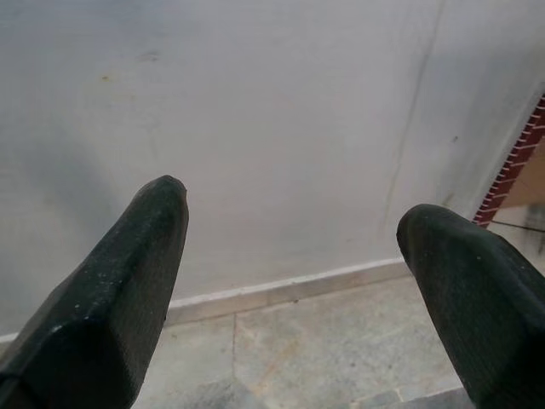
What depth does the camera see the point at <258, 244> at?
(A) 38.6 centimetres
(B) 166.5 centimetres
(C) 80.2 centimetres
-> (C) 80.2 centimetres
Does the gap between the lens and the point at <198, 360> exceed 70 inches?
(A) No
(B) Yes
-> (A) No
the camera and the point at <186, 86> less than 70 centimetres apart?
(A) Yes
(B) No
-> (A) Yes
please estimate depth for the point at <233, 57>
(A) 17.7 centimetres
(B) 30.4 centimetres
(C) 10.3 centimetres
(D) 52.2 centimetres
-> (D) 52.2 centimetres
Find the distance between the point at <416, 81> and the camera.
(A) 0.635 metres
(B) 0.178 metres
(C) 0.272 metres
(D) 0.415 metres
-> (A) 0.635 metres
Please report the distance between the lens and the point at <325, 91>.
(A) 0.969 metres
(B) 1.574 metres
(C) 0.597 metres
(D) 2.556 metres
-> (C) 0.597 metres
